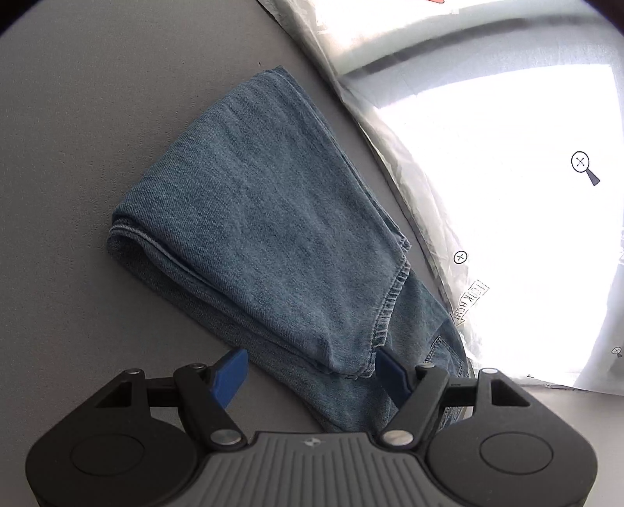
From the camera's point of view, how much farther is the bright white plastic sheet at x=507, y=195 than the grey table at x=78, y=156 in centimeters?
18.7 centimeters
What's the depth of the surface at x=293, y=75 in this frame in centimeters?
27.0 centimeters
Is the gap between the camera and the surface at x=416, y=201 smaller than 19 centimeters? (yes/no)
No
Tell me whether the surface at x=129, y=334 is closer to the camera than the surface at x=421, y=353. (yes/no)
Yes
